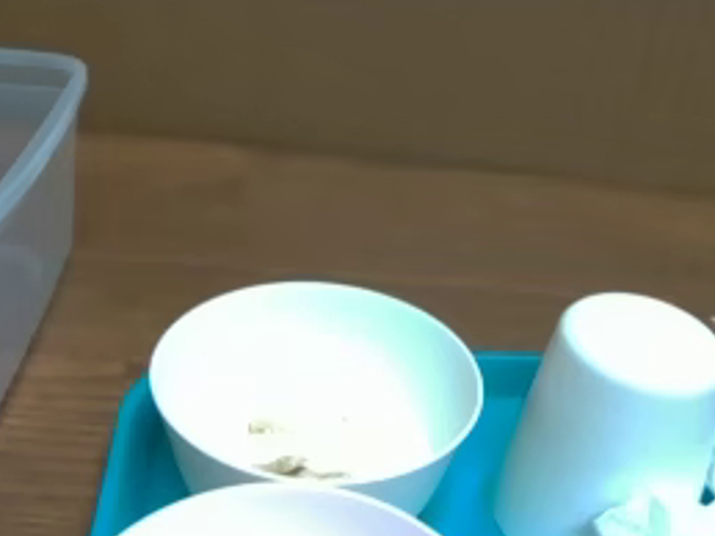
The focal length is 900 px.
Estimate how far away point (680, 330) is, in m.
0.305
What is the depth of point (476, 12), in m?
0.576
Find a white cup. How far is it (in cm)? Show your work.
Location: (614, 437)
Edges: (524, 407), (705, 474)
Size in the image = √((705 - 524)² + (474 - 407)²) = 193 px
Actual size ≈ 6.3 cm
Depth = focal length · actual size / size in the image = 900 · 6.3 / 193 = 29.4 cm
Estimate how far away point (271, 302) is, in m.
0.364
